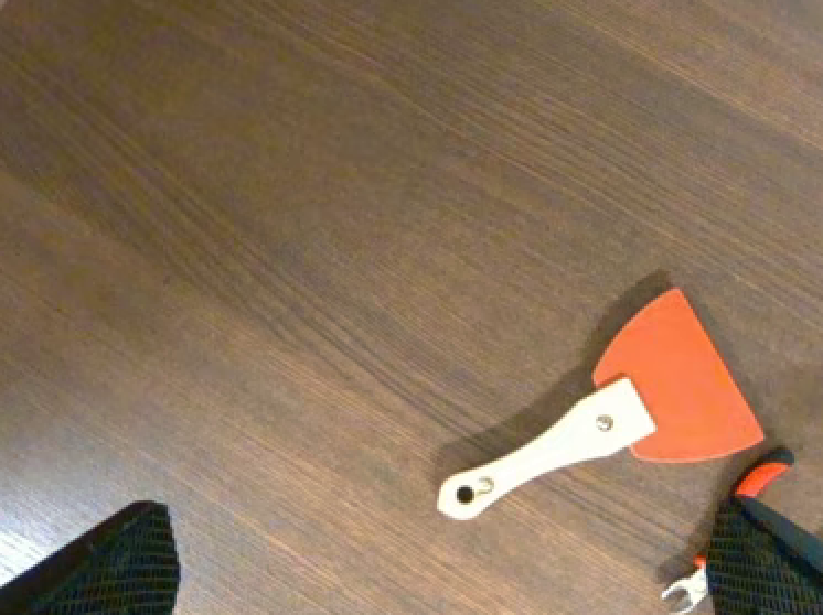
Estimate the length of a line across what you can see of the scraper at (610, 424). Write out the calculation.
Real size ≈ 18.1 cm
Opposite edges: (450, 516), (722, 361)
Size in the image = √((722 - 450)² + (516 - 361)²) = 313 px
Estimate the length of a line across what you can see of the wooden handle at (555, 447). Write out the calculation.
Real size ≈ 13.0 cm
Opposite edges: (439, 510), (641, 402)
Size in the image = √((641 - 439)² + (510 - 402)²) = 229 px
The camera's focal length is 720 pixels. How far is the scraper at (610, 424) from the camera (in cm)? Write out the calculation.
Depth = focal length · real size / size in the image = 720 · 18.1 / 313 = 41.6 cm
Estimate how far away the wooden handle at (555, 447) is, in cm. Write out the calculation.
Depth = focal length · real size / size in the image = 720 · 13.0 / 229 = 40.9 cm
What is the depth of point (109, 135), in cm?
47.0
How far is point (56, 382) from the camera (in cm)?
43.8
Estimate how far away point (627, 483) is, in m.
0.41
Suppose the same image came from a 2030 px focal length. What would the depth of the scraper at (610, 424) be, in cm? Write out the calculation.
Depth = focal length · real size / size in the image = 2030 · 18.1 / 313 = 117.4 cm
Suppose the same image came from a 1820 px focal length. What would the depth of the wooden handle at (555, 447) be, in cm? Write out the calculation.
Depth = focal length · real size / size in the image = 1820 · 13.0 / 229 = 103.3 cm
